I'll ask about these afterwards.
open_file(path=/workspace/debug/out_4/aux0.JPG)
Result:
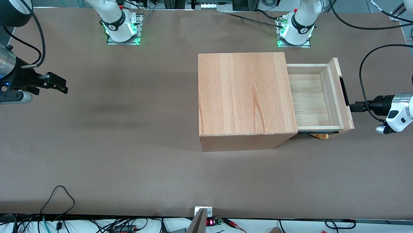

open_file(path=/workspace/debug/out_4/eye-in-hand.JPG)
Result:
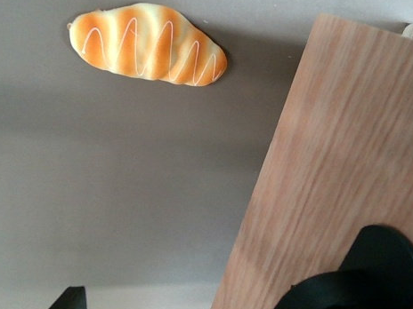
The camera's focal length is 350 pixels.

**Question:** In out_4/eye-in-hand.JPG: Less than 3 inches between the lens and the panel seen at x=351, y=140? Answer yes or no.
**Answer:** no

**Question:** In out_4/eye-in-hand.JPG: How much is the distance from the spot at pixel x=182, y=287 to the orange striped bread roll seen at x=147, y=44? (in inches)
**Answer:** ~14 inches

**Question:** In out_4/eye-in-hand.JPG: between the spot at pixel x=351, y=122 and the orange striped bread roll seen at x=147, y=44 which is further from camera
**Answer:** the orange striped bread roll seen at x=147, y=44

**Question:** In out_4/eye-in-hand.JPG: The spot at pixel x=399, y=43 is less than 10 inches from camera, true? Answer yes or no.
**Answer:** yes

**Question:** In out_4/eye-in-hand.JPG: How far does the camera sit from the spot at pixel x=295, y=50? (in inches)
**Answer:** ~14 inches

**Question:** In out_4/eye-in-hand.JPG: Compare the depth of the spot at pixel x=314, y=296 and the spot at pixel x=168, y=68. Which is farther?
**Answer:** the spot at pixel x=168, y=68

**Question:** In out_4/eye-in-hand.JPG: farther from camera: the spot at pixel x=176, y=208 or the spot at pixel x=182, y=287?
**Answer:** the spot at pixel x=182, y=287

